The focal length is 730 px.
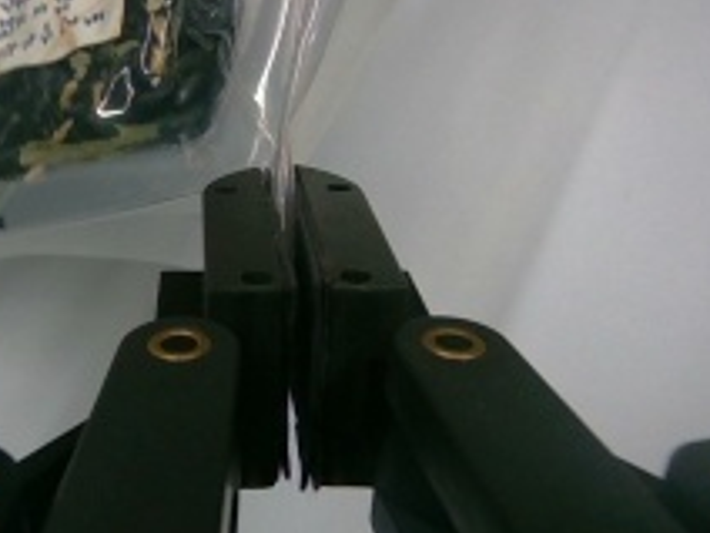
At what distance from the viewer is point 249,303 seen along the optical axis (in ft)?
0.277

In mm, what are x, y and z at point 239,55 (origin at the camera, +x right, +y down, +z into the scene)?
(-23, -42, 141)

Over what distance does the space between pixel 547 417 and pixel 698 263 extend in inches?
6.27

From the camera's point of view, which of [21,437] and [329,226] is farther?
[21,437]

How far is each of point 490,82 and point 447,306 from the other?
0.073 m

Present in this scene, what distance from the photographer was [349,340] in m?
0.086

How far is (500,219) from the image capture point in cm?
21.1

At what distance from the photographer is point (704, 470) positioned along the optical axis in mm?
67

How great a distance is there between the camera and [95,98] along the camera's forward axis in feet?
0.470

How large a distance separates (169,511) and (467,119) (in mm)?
183

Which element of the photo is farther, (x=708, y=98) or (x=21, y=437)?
(x=708, y=98)

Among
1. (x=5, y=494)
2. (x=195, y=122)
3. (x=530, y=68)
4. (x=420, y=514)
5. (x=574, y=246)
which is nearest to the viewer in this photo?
(x=5, y=494)

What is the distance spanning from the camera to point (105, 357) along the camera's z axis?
18.2 cm

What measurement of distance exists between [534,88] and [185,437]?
19.0 cm

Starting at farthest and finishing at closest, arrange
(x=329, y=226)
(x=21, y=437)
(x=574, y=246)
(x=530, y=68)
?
(x=530, y=68)
(x=574, y=246)
(x=21, y=437)
(x=329, y=226)

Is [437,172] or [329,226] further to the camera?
[437,172]

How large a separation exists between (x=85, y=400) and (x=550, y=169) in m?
0.143

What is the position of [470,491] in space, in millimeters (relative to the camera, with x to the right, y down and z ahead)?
(9, 19, 63)

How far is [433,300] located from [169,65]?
0.096 m

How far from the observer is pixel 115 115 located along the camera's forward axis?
14.1 centimetres

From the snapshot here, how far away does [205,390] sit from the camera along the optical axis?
7.0cm

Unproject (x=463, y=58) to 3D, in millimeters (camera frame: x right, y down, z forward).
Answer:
(32, -63, 229)

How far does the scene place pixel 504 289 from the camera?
0.203m
